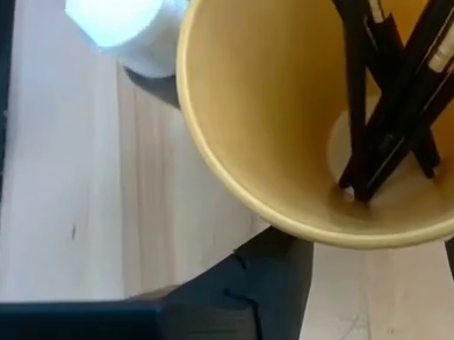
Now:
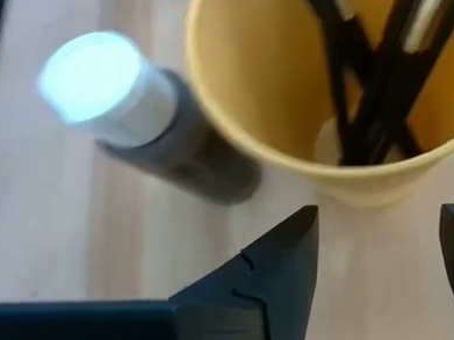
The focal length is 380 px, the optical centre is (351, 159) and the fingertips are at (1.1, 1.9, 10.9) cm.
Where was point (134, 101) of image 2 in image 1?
[158, 30]
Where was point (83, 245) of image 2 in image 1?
[115, 188]
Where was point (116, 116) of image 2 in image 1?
[141, 44]
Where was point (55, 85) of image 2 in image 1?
[80, 8]
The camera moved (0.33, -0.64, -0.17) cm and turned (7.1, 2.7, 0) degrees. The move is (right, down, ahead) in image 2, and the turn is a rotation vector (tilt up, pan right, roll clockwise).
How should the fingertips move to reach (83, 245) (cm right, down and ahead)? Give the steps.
In image 1: (115, 188)
Lens distortion: small
Corrected for the turn = (115, 188) rotated by (-7.1, -2.7, 0) degrees = (85, 238)
Disparity in y = 238 - 245 = -7 px, too small to triangulate
Depth by eye ~ 18.2 cm
Right of the camera ~ -13.0 cm
Down from the camera ~ 4.2 cm
From the fingertips = (right, down, depth) - fingertips = (-13.0, 4.2, 18.2) - (1.1, 1.9, 10.9) = (-14.1, 2.3, 7.3) cm
Is that point where the fingertips would close? no
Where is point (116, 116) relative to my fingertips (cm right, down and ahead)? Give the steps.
In image 1: (141, 44)
Lens distortion: small
Corrected for the turn = (141, 44) rotated by (-7.1, -2.7, 0) degrees = (124, 91)
Disparity in y = 91 - 116 = -25 px
Pixels from centre = 91 - 159 = -68 px
Depth = (focal length * move down - pixels from centre * move ahead) / disparity = (380 * (-0.64) - (-68) * (-0.17)) / (-25) = (-243.2 - 11.56) / (-25) = -254.76 / (-25) = 10.2 cm
Right of the camera = (x - centre x) * depth / focal length = (116 - 351) * 10.2 / 380 = -6.3 cm
Down from the camera = (y - centre y) * depth / focal length = (116 - 159) * 10.2 / 380 = -1.2 cm
From the fingertips = (right, down, depth) - fingertips = (-6.3, -1.2, 10.2) - (1.1, 1.9, 10.9) = (-7.4, -3.1, -0.7) cm
Is that point where the fingertips would close? no
